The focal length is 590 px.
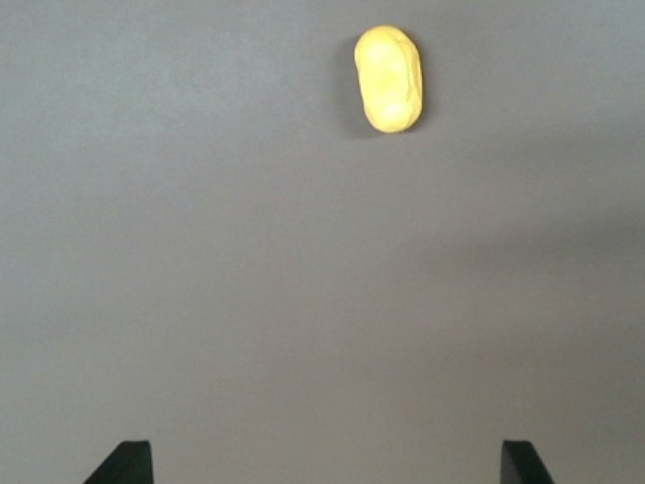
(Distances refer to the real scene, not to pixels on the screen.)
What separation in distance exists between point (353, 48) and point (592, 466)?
49.6 cm

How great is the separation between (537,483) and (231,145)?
502 millimetres

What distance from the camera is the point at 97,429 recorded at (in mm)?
659

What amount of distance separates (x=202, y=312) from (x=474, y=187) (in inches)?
11.90

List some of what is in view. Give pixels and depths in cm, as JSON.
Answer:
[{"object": "potato", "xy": [388, 77], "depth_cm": 51.3}]

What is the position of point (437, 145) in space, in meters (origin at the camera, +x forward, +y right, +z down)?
(0.562, 0.111, -0.092)

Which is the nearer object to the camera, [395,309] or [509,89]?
[509,89]

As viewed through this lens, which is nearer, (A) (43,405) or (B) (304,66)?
(B) (304,66)

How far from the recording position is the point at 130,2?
1.857 feet

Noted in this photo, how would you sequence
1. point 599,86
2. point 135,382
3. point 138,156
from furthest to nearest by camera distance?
1. point 135,382
2. point 138,156
3. point 599,86

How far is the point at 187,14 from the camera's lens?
563 millimetres

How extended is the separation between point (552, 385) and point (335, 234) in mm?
273

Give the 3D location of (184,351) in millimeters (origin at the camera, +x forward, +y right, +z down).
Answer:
(629, -144, 116)

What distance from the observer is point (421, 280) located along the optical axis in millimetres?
588

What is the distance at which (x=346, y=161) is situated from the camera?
57.5 cm

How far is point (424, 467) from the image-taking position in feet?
2.055

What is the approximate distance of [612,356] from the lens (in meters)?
0.579

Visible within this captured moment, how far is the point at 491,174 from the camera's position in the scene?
56.2 cm
